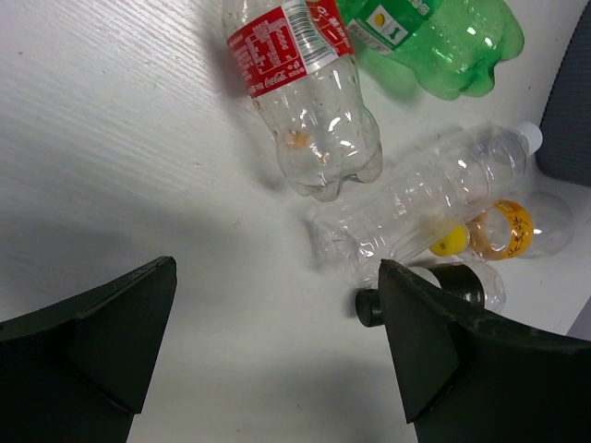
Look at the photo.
The distance between the camera and the surface at <418, 343> comes out to 4 inches.
The surface at <306, 232> has a depth from the camera of 11 inches.
Between the surface at <30, 305> and the surface at <209, 419>, the more distant from the lens is the surface at <209, 419>.
For the surface at <496, 389> versus the surface at <352, 260>, closer to the camera is the surface at <496, 389>.
